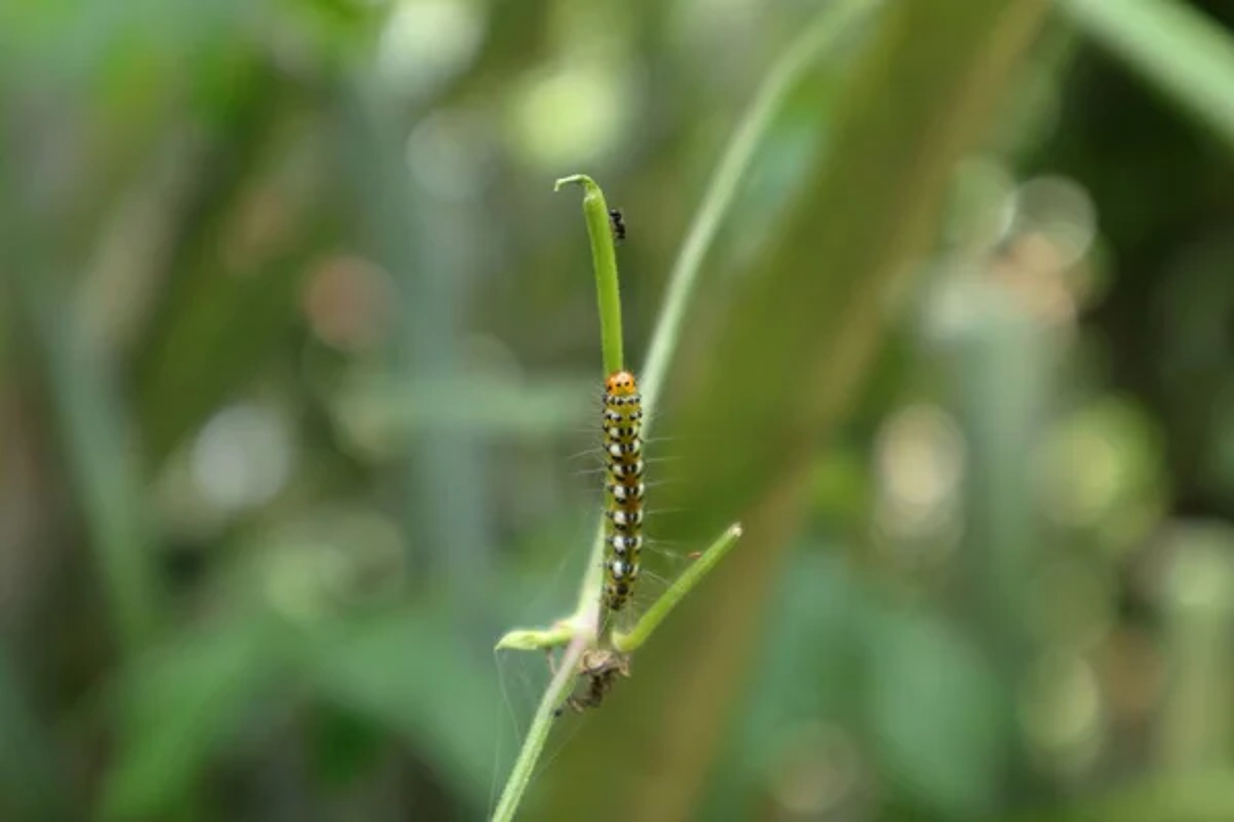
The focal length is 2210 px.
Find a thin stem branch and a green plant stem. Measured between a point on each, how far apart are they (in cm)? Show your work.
Thin stem branch: at (677, 592), depth ≈ 23.4 cm
Green plant stem: at (603, 268), depth ≈ 22.7 cm
Offset across the image ≈ 3.5 cm
Depth offset = 23.4 − 22.7 = 0.7 cm
Straight-line distance = √(offset across the image² + depth offset²) = √(3.5² + 0.7²) = 3.6 cm
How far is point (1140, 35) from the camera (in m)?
0.310
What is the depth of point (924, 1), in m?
0.347
